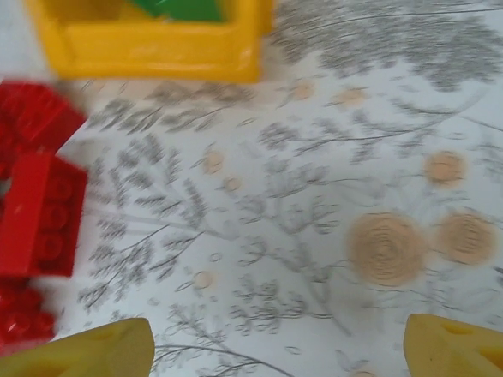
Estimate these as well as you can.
Operator: If the small red lego at (44,119) were slid straight up to the top edge of the photo, would it still be in the right half?
Robot: no
Operator: If the wrist camera were remounted upside down, on which side of the small red lego at (44,119) would the gripper show up in its photos, left or right?
Robot: left
Operator: Would the orange lego at (92,38) survive a crop that discards the right half of the image?
Robot: yes
